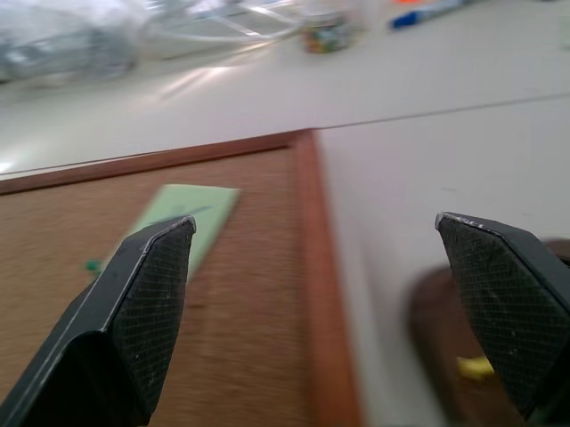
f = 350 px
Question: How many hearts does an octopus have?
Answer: An octopus has three hearts.

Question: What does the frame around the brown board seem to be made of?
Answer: The frame seems to be made of reddish-brown wood.

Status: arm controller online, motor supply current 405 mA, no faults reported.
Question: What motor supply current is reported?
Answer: 405 mA

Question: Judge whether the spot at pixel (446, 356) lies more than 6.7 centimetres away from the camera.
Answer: yep

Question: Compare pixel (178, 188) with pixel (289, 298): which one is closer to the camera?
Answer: pixel (289, 298)

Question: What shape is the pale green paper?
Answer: Roughly rectangular

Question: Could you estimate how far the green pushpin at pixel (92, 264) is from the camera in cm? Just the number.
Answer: 19.1

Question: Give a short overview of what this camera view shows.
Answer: Two dark gripper fingers reach in over a white surface, with a wood-framed brown board on the left that has a pale green piece of paper on it. A brown object with something yellow on or in it is at the right. Blurry items, including clear plastic and a blue object, sit along the back.

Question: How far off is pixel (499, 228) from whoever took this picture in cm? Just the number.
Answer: 7.7

